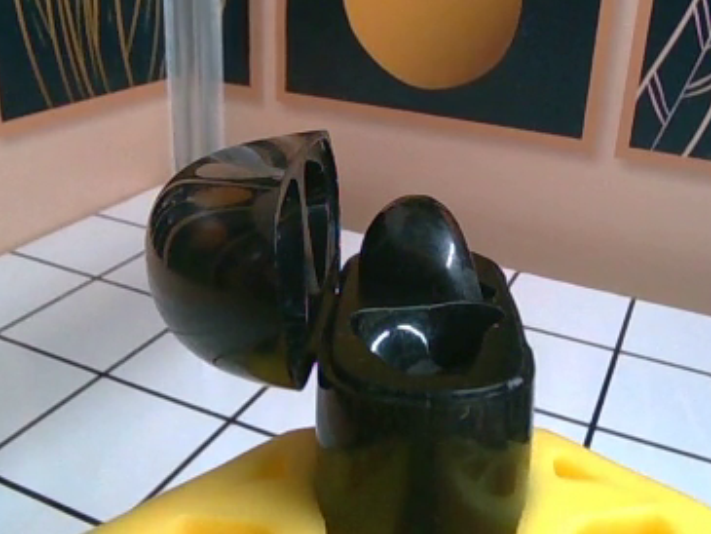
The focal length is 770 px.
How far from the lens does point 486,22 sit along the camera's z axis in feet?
2.225

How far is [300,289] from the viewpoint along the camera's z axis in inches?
2.94

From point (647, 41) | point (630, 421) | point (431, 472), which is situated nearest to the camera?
point (431, 472)

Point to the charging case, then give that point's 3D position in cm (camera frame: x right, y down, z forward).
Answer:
[417,449], at (0.5, 1.5, 6.4)

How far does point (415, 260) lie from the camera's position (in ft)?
0.278

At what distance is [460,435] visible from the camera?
0.209ft

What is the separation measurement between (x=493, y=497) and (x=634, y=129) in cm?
64.7

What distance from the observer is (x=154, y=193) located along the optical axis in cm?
81.1

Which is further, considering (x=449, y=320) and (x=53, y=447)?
(x=53, y=447)

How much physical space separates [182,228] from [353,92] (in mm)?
712

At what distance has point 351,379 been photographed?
0.217ft

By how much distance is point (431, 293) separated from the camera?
8.3 cm

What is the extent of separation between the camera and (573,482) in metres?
0.076

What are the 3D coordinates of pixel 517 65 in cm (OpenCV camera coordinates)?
(14.7, -18.3, 68.0)

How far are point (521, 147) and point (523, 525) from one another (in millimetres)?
665

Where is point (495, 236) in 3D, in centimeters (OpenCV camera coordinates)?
(13.7, -3.0, 74.8)

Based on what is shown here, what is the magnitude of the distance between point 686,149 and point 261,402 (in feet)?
1.361

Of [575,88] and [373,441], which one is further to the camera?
[575,88]
